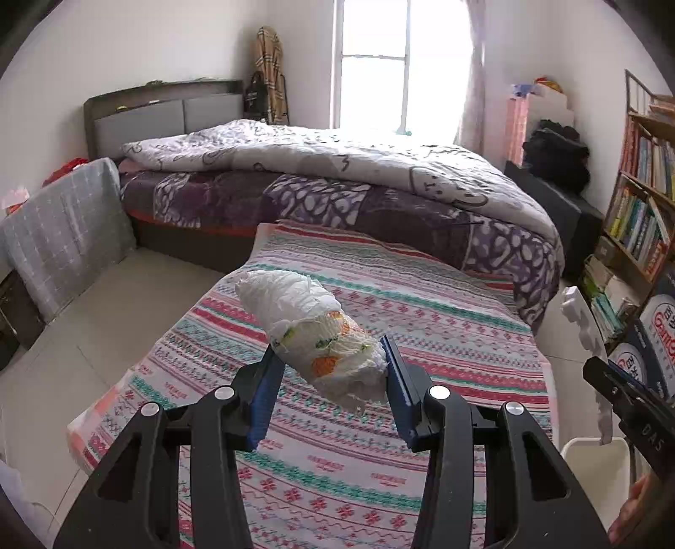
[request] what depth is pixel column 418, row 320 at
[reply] About 39.7 cm.
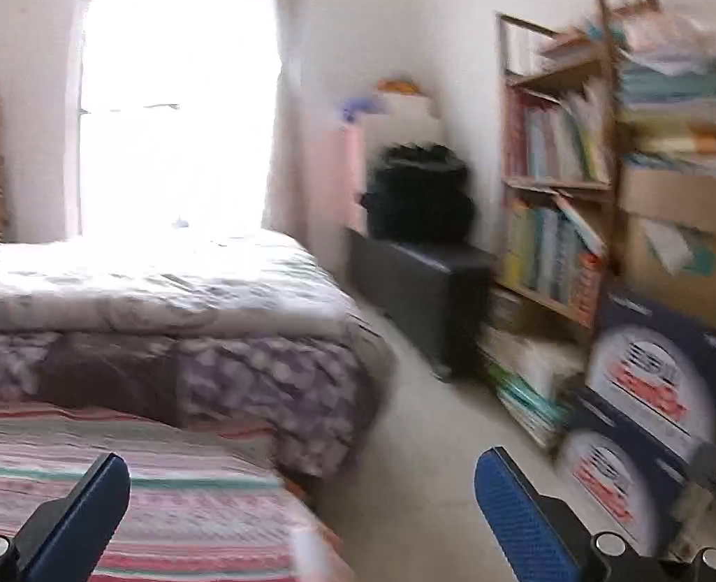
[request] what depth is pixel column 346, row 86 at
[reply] About 250.4 cm.
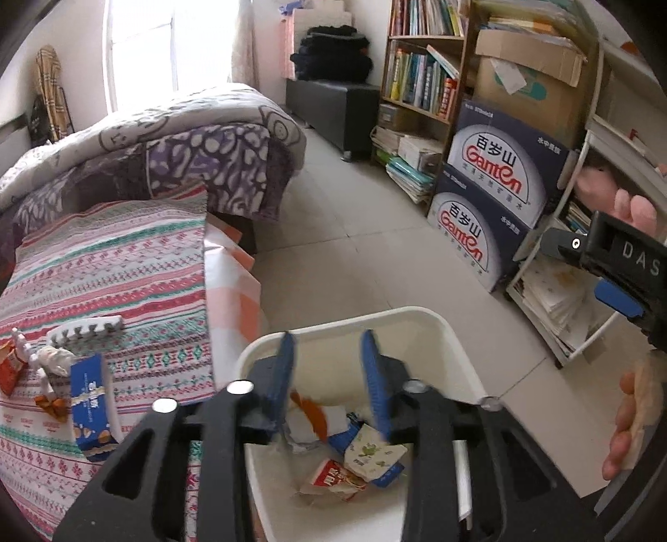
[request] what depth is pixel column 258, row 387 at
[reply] About 7.9 cm.
